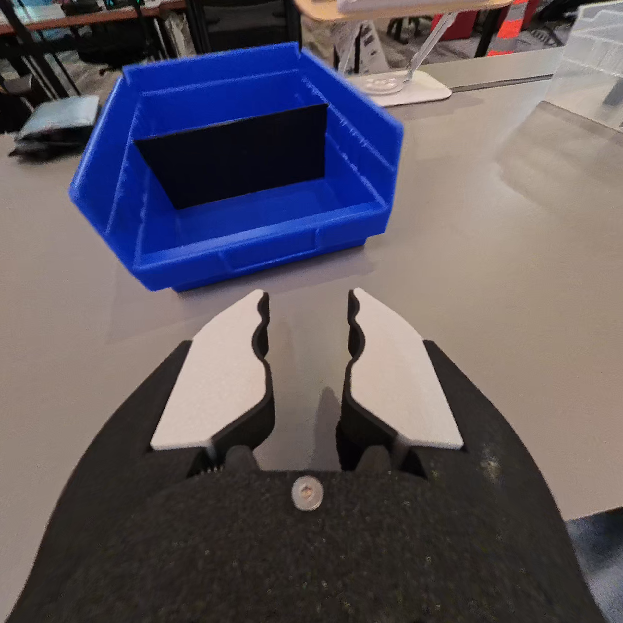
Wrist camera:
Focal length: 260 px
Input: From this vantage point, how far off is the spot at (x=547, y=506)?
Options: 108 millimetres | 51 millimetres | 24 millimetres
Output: 51 millimetres
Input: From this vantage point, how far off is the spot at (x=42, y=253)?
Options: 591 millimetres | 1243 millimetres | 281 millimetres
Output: 281 millimetres
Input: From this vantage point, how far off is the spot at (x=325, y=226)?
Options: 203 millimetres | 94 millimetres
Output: 203 millimetres
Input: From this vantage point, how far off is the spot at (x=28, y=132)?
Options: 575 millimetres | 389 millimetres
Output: 389 millimetres
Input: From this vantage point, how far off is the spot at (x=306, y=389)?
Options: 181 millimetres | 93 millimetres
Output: 181 millimetres
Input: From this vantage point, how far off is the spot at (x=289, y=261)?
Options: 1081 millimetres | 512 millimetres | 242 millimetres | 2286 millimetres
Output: 242 millimetres
